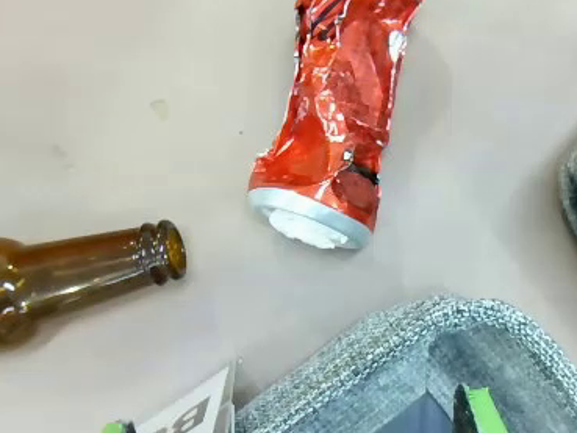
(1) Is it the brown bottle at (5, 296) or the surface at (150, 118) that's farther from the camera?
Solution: The surface at (150, 118).
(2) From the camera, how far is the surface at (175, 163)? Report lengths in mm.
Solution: 270 mm.
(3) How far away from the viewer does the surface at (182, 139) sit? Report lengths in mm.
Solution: 272 mm.
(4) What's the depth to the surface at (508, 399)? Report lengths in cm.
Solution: 19.5 cm.
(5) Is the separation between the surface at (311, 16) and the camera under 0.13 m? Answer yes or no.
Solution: No.
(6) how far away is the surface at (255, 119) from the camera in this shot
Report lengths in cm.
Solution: 26.9 cm.
